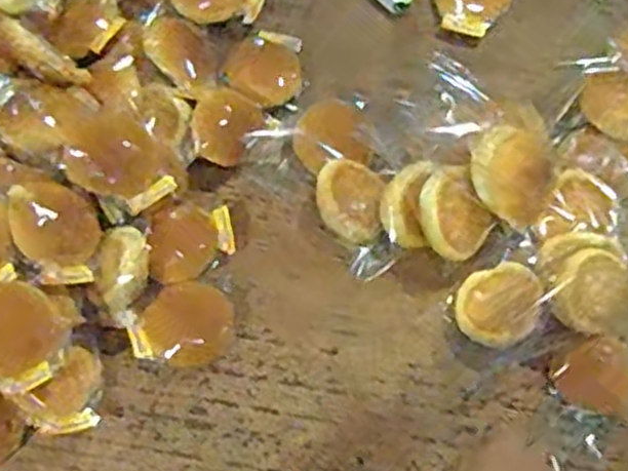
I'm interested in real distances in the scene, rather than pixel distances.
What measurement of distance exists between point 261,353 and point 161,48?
377mm

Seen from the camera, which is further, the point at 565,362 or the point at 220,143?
the point at 220,143

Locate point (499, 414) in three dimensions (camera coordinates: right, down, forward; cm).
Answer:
(19.3, 18.6, 79.4)

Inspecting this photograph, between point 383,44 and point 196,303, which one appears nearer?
point 196,303

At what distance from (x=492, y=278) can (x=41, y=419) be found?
0.49 metres

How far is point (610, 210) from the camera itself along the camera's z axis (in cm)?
85.2

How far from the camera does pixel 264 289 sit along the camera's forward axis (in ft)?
2.80

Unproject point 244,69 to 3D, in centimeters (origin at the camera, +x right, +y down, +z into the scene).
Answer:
(-8.3, -19.7, 94.8)

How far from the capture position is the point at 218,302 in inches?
32.94

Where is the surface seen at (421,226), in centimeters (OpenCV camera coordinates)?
(11.5, -0.9, 83.5)

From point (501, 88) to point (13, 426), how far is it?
0.69 metres

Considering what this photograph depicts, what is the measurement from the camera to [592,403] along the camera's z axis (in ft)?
2.65

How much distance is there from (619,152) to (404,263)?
0.920 feet

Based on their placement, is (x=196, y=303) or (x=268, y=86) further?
(x=268, y=86)

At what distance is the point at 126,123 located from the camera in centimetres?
86.2

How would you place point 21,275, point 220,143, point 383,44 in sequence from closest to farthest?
point 21,275 → point 220,143 → point 383,44

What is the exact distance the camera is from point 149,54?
917 mm

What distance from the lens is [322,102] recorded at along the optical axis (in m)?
0.94

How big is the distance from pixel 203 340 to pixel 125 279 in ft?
0.34

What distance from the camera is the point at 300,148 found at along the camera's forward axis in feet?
3.04

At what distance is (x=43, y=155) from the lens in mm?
822

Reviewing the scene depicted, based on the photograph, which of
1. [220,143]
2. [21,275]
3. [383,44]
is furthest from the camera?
[383,44]

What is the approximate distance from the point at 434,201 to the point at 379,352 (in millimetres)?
173
